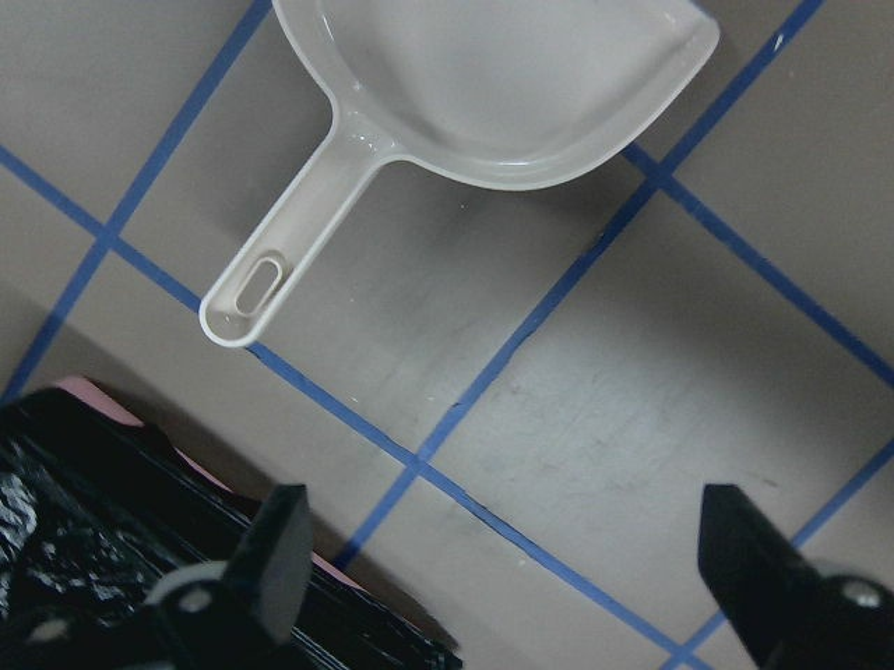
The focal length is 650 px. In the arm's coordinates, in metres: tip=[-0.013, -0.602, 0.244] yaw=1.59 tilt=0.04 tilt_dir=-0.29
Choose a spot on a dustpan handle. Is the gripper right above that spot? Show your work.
Dustpan handle: at (299, 224)
Going straight down, the gripper lands at: (491, 296)
Offset right in the picture: about -0.094 m
Offset up in the picture: about 0.052 m
Picture right, in the arm's axes = (cos(yaw), sin(yaw)) = (cos(1.59), sin(1.59)) = (-0.019, 1.000)
Picture up, in the arm's axes = (-sin(yaw), cos(yaw)) = (-1.000, -0.019)
Move = offset right * picture right + offset up * picture up = -0.094 * (-0.019, 1.000) + 0.052 * (-1.000, -0.019) = (-0.050, -0.095) m
New position = tip + move = (-0.013, -0.602) + (-0.050, -0.095) = (-0.063, -0.697) m
Distance to move = sqrt((-0.050)^2 + (-0.095)^2) = 0.107 m
Lined up (within 0.02 m)? 0.107 >= 0.02, so no
